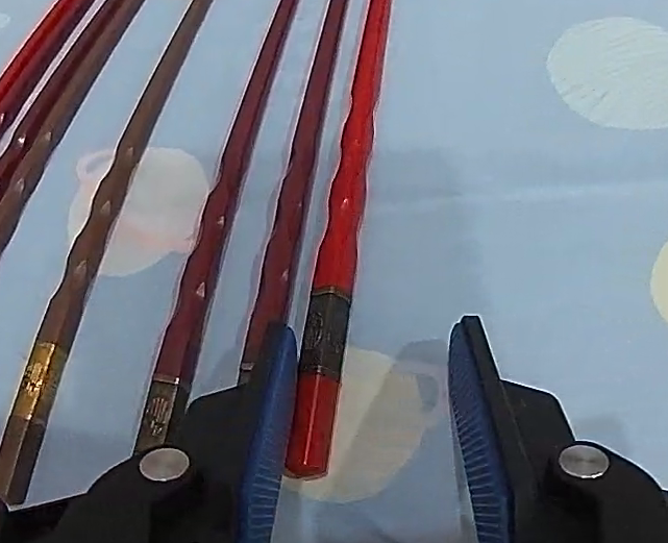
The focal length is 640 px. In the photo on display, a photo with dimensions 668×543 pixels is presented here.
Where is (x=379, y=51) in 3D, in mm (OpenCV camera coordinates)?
(13, -63, 179)

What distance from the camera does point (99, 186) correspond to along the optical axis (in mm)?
171

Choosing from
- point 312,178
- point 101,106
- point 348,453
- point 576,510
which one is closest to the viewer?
point 576,510

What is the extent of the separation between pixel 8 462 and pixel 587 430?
0.413 feet

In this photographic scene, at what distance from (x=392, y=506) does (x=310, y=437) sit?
2.1 centimetres

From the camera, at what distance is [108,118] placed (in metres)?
0.186

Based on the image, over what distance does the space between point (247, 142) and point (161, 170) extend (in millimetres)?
25

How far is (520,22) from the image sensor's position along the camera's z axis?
0.581 ft

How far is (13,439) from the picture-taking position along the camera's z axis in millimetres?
135

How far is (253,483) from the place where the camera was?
84mm

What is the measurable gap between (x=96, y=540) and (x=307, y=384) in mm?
70

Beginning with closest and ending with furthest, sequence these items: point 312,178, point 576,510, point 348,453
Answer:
point 576,510
point 348,453
point 312,178

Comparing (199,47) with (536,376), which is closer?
(536,376)

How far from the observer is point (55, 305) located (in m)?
0.152

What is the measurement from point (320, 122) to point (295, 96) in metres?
0.014

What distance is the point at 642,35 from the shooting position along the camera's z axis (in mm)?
167

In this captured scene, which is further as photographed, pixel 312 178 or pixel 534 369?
pixel 312 178

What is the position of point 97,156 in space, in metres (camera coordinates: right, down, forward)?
(-0.070, -0.032, 0.179)

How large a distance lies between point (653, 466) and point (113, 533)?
0.324ft

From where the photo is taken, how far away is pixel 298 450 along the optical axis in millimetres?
126

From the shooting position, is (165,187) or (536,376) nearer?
(536,376)

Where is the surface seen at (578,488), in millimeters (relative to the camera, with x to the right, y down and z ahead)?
(30, 28, 73)

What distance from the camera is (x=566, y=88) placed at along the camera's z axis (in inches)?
6.37
